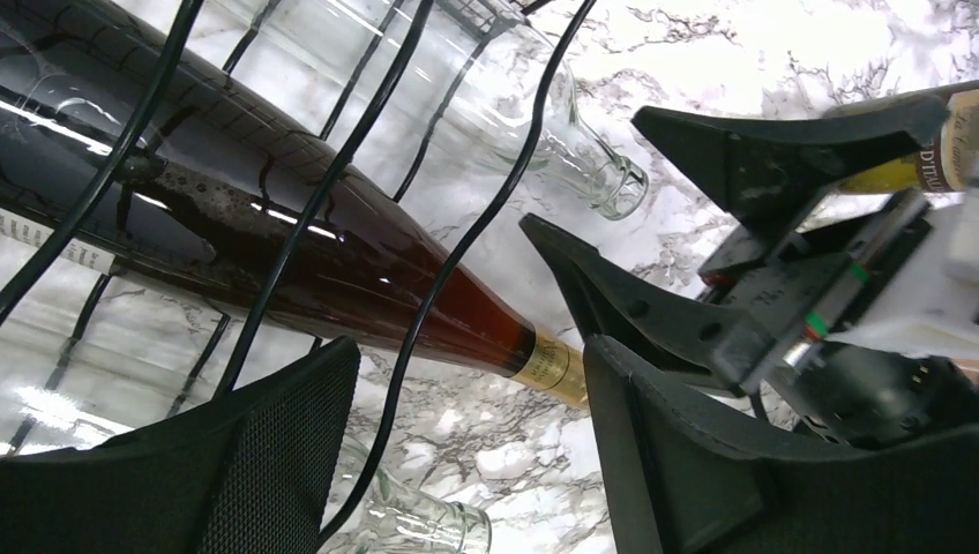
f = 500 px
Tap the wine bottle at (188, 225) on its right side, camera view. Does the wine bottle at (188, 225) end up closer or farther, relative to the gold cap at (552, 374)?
Farther
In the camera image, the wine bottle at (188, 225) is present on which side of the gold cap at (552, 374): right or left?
Left
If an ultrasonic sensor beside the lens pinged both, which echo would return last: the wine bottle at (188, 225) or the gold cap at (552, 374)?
The gold cap
